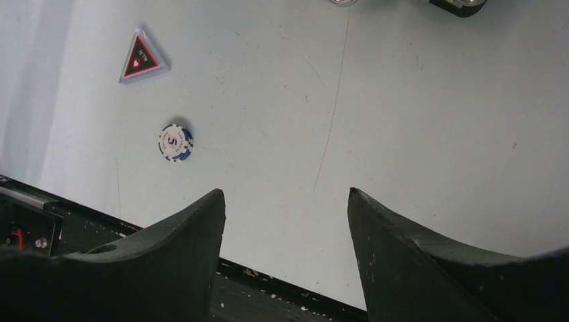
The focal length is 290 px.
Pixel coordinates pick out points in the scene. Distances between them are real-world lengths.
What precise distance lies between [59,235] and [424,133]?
47.0 cm

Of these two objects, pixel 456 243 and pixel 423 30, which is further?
pixel 423 30

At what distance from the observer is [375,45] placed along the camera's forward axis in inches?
10.67

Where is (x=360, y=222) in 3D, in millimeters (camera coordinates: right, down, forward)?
(32, 26, 123)

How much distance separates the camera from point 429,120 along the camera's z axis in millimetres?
254

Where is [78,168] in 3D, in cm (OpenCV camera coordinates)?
(-27.8, 1.0, 39.2)

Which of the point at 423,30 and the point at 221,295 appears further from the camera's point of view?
the point at 221,295

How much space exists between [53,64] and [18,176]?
0.175 m

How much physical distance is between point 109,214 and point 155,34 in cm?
23.3

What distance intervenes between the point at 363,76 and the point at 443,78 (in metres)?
0.068

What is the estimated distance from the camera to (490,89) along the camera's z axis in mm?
239

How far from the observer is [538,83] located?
229 mm

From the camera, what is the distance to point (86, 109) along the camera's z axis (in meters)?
0.389

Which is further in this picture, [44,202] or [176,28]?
[44,202]

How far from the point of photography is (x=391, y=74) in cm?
26.6

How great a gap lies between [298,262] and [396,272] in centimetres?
21.9

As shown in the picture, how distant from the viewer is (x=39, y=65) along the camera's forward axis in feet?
1.385

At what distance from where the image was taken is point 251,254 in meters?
0.306

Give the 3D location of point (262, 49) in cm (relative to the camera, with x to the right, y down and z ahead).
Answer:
(-2.3, -11.8, 30.9)

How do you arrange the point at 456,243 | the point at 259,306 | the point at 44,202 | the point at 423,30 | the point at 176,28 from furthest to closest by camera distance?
the point at 44,202 → the point at 176,28 → the point at 259,306 → the point at 423,30 → the point at 456,243

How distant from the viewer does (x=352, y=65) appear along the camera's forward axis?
277 millimetres

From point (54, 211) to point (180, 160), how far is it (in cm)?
21.6

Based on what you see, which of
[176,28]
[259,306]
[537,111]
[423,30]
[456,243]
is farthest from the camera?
[176,28]
